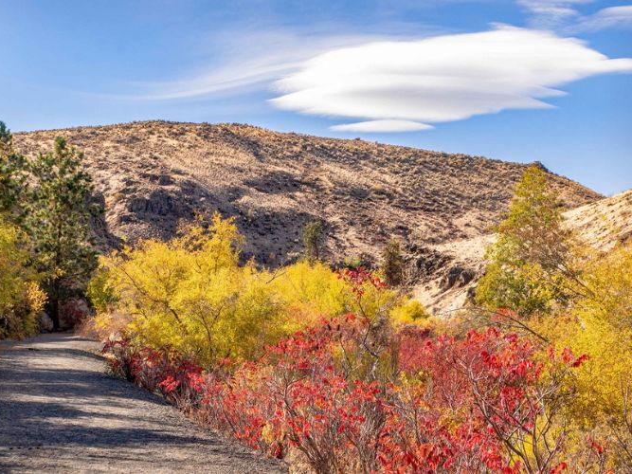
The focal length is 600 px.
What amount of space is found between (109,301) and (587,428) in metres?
32.0

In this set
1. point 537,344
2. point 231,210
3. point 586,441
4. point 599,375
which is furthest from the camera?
point 231,210

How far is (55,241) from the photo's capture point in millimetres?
39285

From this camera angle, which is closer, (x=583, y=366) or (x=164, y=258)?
(x=583, y=366)

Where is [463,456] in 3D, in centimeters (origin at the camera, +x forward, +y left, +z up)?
(625, -152, -226)

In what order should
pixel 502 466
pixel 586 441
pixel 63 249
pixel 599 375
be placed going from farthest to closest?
pixel 63 249 > pixel 599 375 > pixel 586 441 > pixel 502 466

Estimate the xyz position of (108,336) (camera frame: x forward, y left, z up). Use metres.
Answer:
(28.94, 10.15, -4.85)

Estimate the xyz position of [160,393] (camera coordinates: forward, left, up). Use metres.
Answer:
(17.37, 4.55, -4.59)

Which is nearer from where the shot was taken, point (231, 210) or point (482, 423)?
point (482, 423)

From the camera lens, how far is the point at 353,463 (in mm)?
8948

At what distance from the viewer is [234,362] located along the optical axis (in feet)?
57.6

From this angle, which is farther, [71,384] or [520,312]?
[520,312]

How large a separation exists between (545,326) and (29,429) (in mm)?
12661

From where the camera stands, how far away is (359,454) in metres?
8.38

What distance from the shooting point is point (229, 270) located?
21537 mm

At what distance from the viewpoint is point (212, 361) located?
57.9 ft

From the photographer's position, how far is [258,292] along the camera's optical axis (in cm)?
1761

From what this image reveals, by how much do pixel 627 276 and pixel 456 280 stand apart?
35378 millimetres

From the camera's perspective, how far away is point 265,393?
1228 cm

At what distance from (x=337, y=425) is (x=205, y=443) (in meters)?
3.49

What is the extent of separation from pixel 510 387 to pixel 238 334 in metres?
10.2

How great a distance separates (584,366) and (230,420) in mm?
7444

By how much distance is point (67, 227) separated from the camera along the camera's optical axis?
40.3 m
